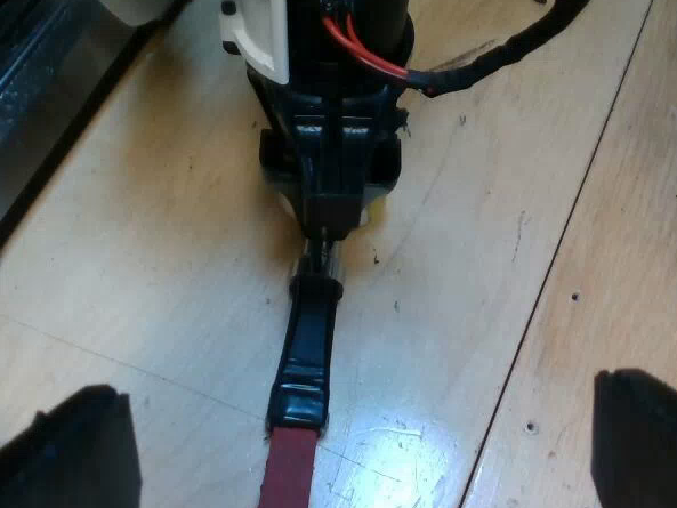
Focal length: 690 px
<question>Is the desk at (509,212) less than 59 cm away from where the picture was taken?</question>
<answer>Yes.</answer>
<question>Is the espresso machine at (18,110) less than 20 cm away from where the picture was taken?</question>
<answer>No.</answer>
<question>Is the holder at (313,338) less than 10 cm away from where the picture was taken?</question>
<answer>No.</answer>
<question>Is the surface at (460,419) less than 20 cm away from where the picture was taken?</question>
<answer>No.</answer>
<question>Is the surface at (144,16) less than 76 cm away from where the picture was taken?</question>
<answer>Yes.</answer>
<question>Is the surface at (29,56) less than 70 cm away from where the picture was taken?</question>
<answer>Yes.</answer>
